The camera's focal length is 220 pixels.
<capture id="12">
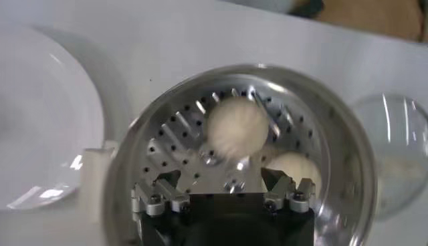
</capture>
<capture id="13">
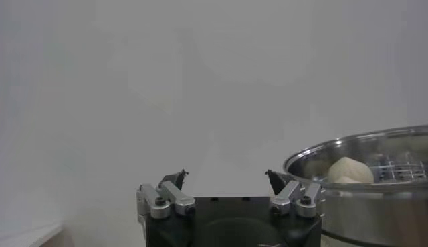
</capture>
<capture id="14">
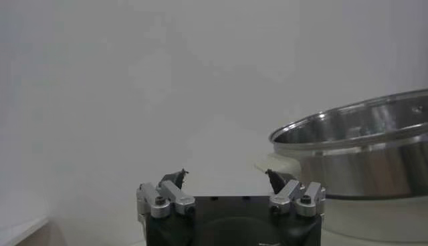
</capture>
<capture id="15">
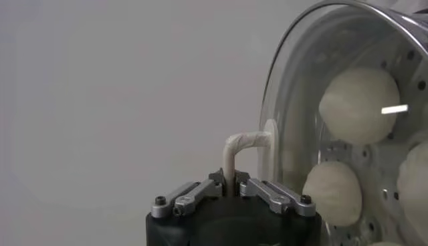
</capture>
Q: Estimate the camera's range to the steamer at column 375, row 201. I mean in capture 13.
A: About 23.0 cm from the camera.
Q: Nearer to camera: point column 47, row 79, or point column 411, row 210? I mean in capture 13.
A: The closer one is point column 411, row 210.
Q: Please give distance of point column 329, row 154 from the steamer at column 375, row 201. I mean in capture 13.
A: My estimate is 23.6 cm.
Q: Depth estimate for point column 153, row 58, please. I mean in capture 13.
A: Around 62.8 cm.
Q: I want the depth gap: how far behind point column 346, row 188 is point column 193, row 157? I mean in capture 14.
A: Point column 193, row 157 is 40.1 cm farther back.
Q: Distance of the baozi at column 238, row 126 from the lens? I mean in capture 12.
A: I'd say 24.4 cm.
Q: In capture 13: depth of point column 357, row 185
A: 24.0 cm or so.
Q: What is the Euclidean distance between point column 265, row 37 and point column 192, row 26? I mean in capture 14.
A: That's roughly 21.4 cm.
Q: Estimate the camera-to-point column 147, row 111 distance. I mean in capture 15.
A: 50.1 cm or so.
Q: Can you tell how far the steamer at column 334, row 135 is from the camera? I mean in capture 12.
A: Roughly 28.8 cm.
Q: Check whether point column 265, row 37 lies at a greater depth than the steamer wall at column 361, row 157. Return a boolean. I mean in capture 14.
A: true
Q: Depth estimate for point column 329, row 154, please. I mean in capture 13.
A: About 45.5 cm.
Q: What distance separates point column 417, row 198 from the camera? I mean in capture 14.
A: Approximately 21.9 cm.
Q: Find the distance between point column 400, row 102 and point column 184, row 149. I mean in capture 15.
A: Somewhere around 38.8 cm.
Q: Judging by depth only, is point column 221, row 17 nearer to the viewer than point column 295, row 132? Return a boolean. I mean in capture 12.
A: false
